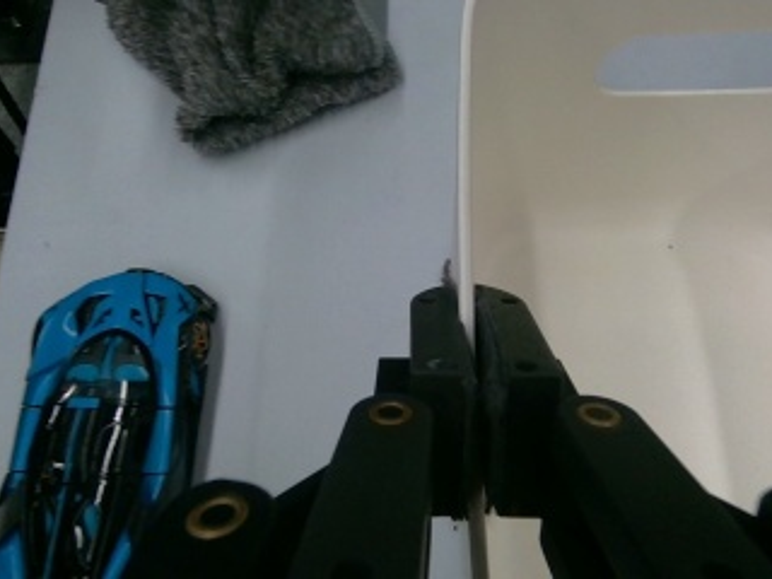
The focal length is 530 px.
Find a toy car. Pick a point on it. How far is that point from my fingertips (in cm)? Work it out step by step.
Where the fingertips would meet: pixel (451, 320), depth: about 11.2 cm
Toy car: pixel (107, 437), depth: about 19.9 cm
Forward = object depth - fingertip depth = 19.9 - 11.2 = 8.7 cm
Right of the fingertips: about -12.4 cm
Down from the fingertips: about 5.0 cm
Total distance = sqrt(forward^2 + right^2 + down^2) = sqrt(8.7^2 + (-12.4)^2 + 5.0^2) = 16.0 cm
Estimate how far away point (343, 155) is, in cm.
27.2
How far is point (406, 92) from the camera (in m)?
0.285
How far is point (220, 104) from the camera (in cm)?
23.9
